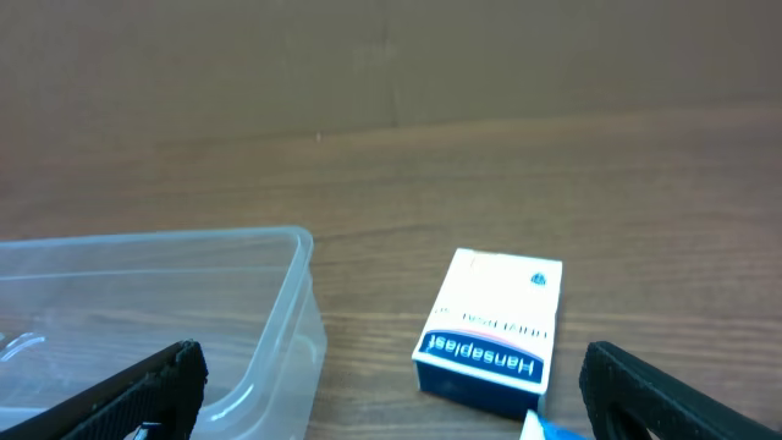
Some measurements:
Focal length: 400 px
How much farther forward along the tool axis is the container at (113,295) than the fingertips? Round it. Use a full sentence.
The approach depth from the fingertips to the container at (113,295) is about 20 cm.
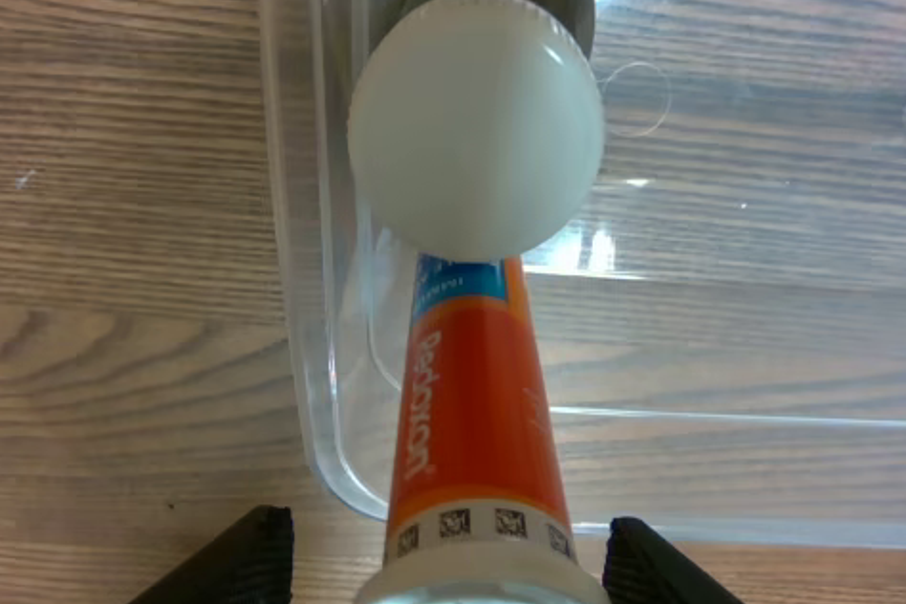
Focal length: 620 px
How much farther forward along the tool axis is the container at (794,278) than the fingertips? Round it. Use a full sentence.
The approach depth from the fingertips to the container at (794,278) is about 12 cm.
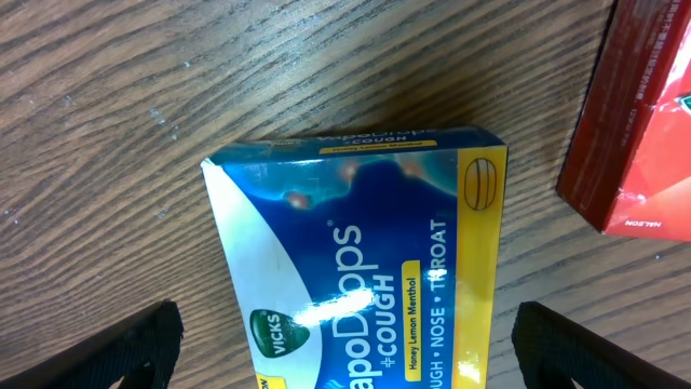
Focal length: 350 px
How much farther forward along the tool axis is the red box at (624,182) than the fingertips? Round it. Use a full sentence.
The approach depth from the fingertips to the red box at (624,182) is about 1 cm.
